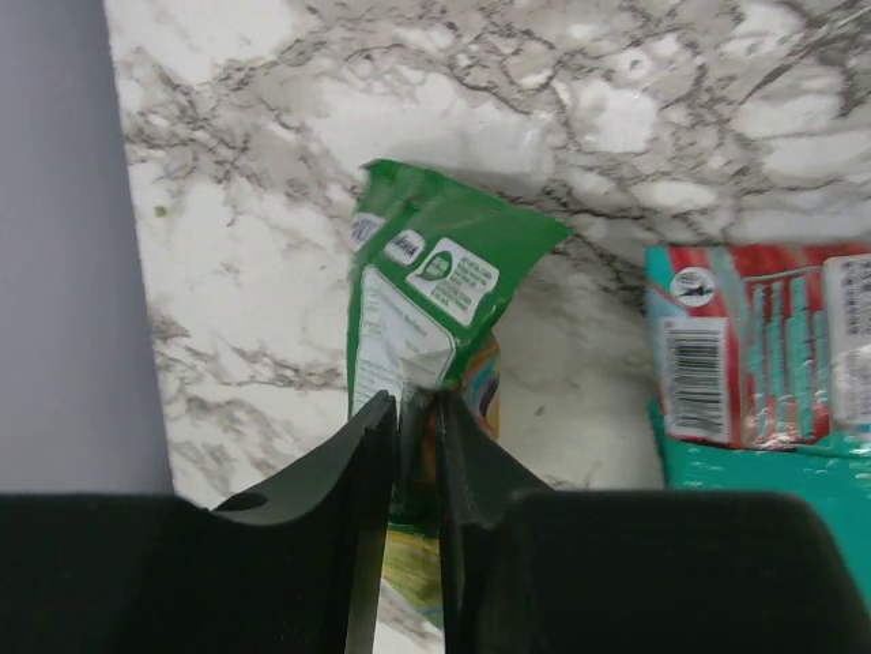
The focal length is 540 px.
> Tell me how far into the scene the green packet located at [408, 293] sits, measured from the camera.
approx. 148 millimeters
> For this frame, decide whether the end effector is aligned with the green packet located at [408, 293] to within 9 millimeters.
no
